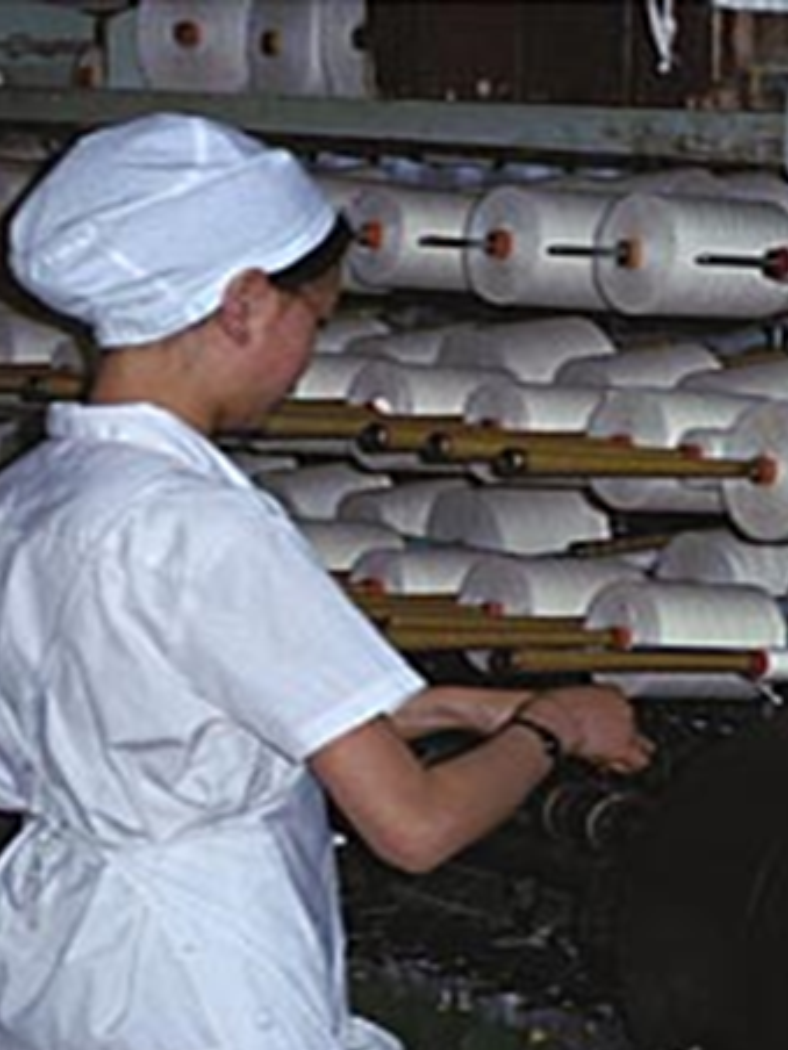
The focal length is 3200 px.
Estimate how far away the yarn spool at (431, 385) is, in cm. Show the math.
Opposite edges: (364, 368), (512, 379)
Physical size ≈ 16.5 cm
Size in the image = sqrt((512 - 364)^2 + (379 - 368)^2) = 148 px
Distance = focal length * physical size / size in the image = 3200 * 16.5 / 148 = 356.8 cm
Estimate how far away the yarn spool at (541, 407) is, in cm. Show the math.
Opposite edges: (466, 404), (594, 410)
Physical size ≈ 13.5 cm
Size in the image = sqrt((594 - 466)^2 + (410 - 404)^2) = 128 px
Distance = focal length * physical size / size in the image = 3200 * 13.5 / 128 = 337.5 cm
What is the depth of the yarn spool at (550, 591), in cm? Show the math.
Opposite edges: (469, 571), (642, 576)
Physical size ≈ 18.2 cm
Size in the image = sqrt((642 - 469)^2 + (576 - 571)^2) = 173 px
Distance = focal length * physical size / size in the image = 3200 * 18.2 / 173 = 336.6 cm
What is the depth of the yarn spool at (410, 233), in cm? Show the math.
Opposite edges: (346, 206), (473, 205)
Physical size ≈ 14.1 cm
Size in the image = sqrt((473 - 346)^2 + (206 - 205)^2) = 127 px
Distance = focal length * physical size / size in the image = 3200 * 14.1 / 127 = 355.3 cm
